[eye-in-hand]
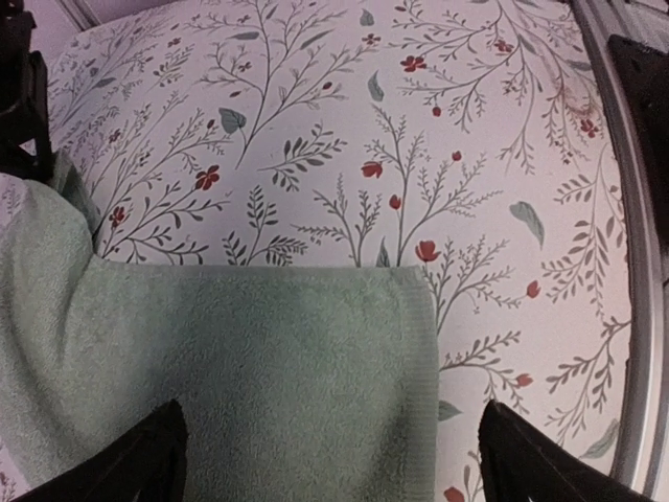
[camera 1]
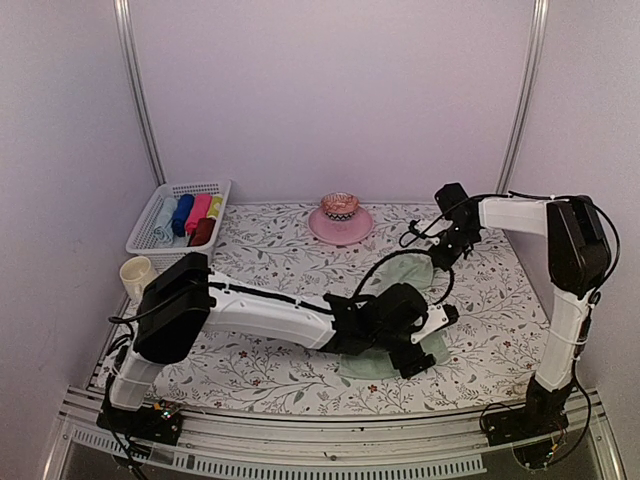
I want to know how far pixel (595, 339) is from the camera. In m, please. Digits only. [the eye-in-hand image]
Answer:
0.137
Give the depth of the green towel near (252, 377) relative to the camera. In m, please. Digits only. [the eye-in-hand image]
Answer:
0.162
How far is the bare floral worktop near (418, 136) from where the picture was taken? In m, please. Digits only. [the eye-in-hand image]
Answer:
0.200
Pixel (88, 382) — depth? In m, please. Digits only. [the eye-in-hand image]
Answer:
0.175
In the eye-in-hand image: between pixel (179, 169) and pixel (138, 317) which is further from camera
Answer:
pixel (179, 169)
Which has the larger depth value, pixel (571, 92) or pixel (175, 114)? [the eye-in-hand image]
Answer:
pixel (175, 114)
